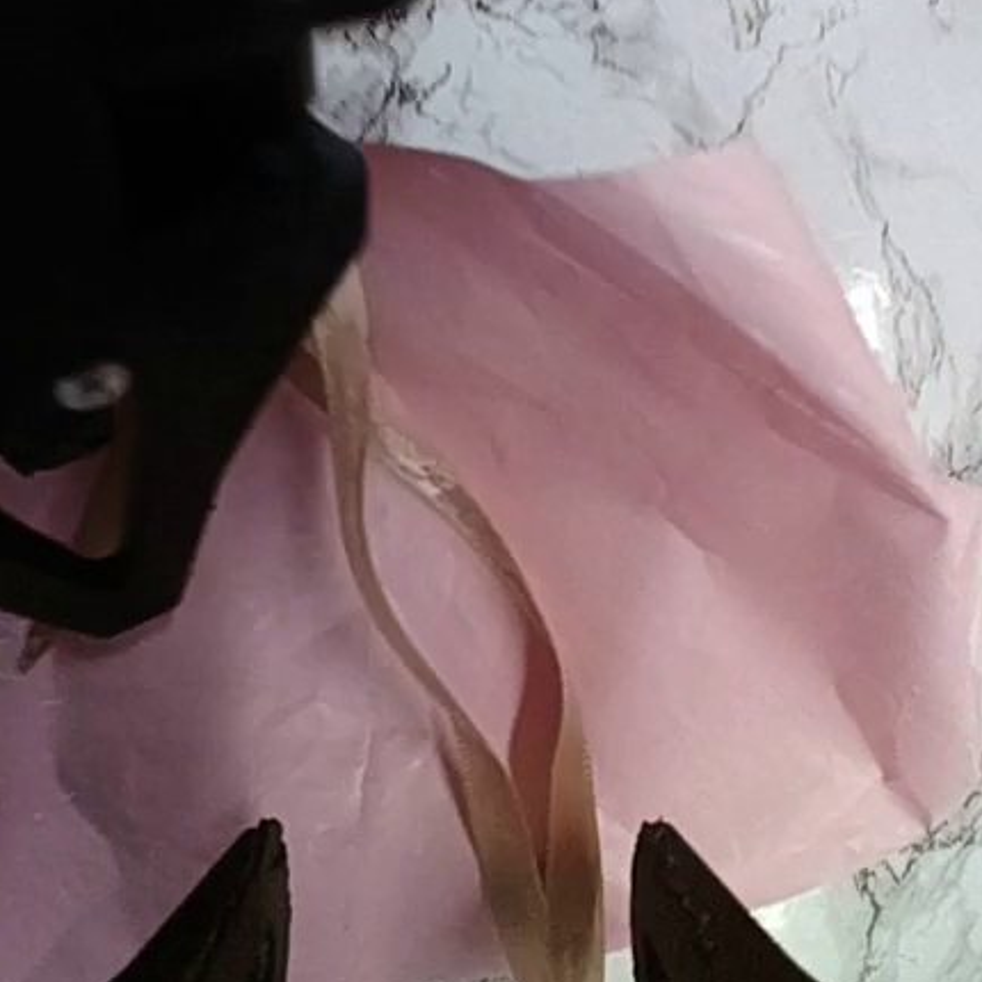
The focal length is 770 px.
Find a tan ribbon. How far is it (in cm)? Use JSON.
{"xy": [544, 898], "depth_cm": 11.6}
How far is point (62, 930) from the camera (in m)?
0.116
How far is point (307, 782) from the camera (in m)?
0.119
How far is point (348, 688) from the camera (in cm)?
12.3
